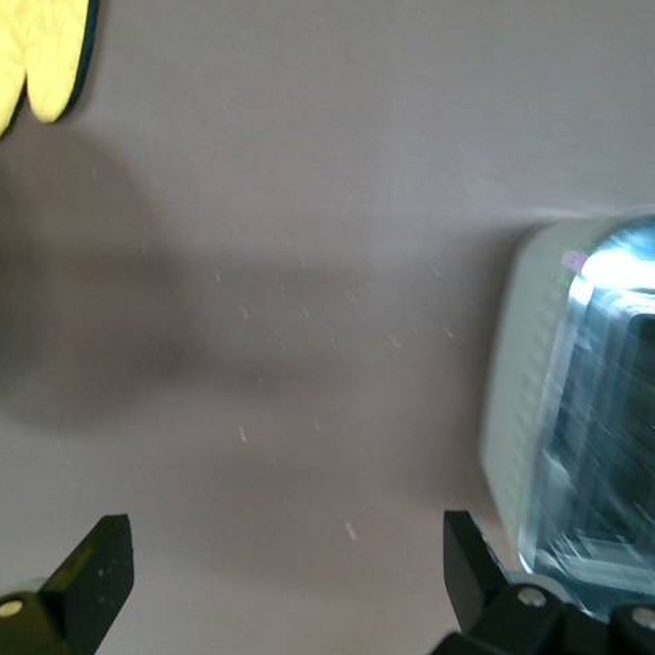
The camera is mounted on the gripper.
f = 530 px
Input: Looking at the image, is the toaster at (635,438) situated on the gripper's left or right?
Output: It's right for the toaster at (635,438).
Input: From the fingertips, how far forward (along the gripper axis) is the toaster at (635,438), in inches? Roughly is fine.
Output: About 6in, forward only.
